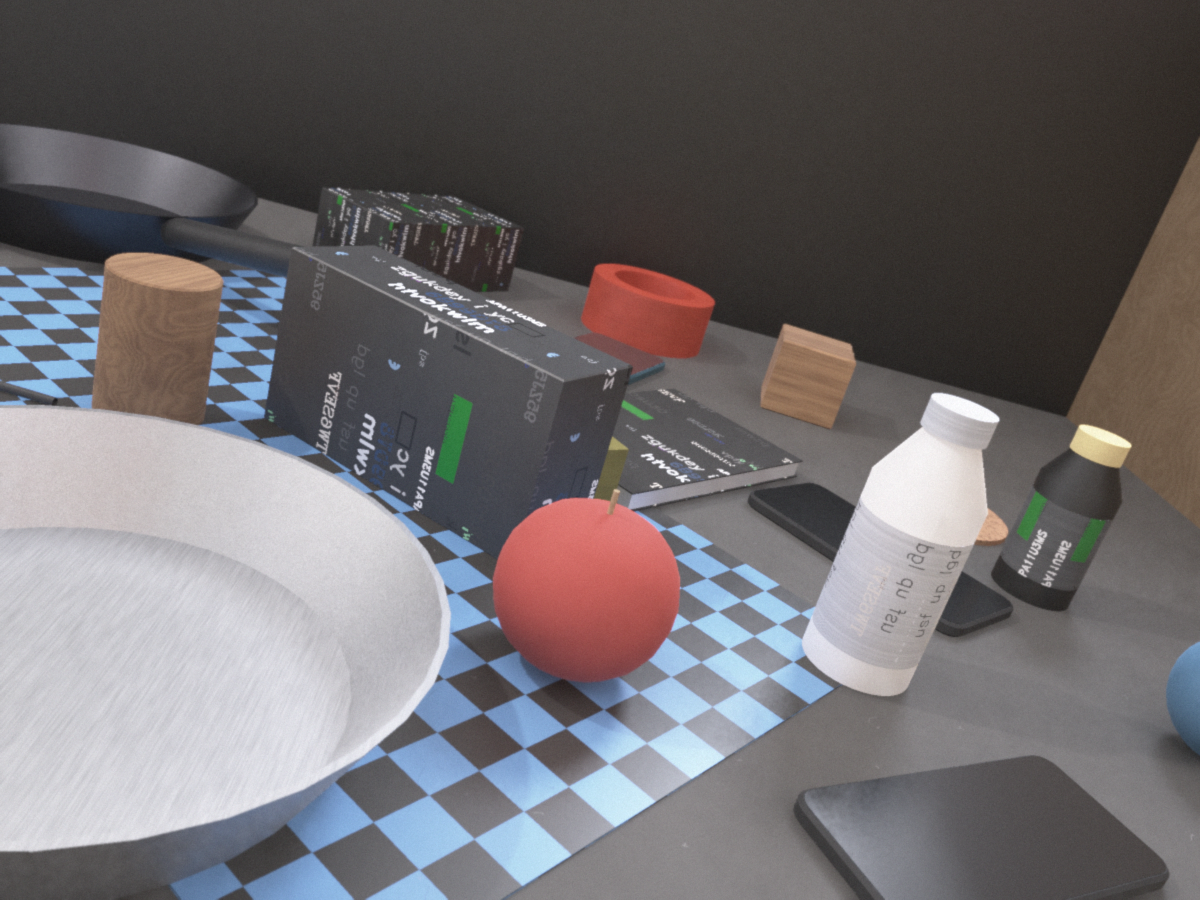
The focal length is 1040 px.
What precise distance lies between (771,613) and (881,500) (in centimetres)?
9.7

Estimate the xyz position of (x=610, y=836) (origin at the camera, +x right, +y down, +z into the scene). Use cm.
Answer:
(0.4, 13.0, 34.9)

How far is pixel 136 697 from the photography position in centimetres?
34.0

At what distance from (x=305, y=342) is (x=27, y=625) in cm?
22.2

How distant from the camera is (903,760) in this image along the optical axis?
438 mm

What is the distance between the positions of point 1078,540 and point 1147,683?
0.087 meters

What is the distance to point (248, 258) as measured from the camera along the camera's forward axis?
667mm

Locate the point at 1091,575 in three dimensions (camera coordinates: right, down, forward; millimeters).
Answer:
(333, 85, 701)

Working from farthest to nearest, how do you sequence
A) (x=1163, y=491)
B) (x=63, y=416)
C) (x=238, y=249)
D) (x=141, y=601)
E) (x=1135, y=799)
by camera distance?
1. (x=1163, y=491)
2. (x=238, y=249)
3. (x=1135, y=799)
4. (x=63, y=416)
5. (x=141, y=601)

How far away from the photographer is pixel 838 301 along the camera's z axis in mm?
1073

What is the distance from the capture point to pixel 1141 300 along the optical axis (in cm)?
103.9

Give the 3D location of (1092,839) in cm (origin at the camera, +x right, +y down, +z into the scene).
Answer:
(19.4, 15.4, 40.8)

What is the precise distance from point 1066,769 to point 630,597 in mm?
231

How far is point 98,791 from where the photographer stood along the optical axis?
0.988ft

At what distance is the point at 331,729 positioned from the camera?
35.2 cm

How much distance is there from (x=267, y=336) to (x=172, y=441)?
0.868ft

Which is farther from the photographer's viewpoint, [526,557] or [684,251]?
[684,251]

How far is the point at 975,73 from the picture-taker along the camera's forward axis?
0.989 metres

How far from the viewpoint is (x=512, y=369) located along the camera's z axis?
18.54 inches

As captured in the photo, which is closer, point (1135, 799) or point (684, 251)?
point (1135, 799)

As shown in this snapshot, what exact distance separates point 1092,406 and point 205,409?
0.895 metres

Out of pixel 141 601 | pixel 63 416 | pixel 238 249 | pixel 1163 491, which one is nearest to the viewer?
pixel 141 601

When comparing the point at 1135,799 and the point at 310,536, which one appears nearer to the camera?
the point at 310,536
